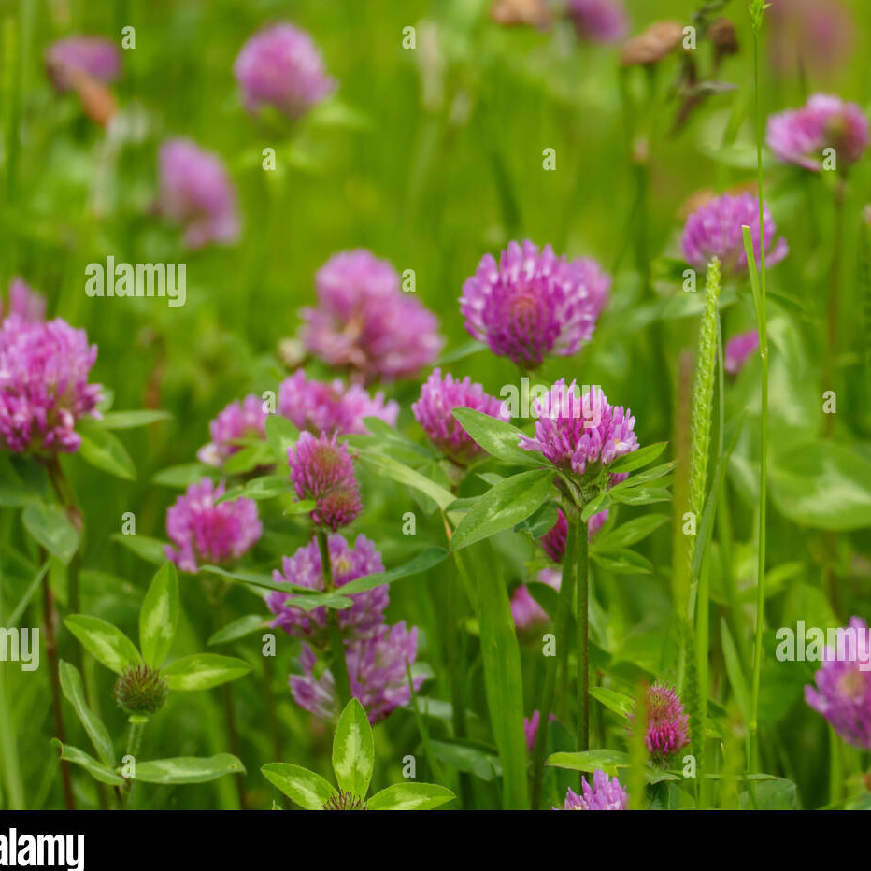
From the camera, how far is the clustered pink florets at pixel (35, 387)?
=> Around 0.452m
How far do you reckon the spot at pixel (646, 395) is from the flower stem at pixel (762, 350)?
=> Around 0.174m
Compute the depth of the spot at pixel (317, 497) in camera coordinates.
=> Around 0.424m
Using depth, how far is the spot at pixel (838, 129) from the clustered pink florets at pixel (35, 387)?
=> Around 0.224m
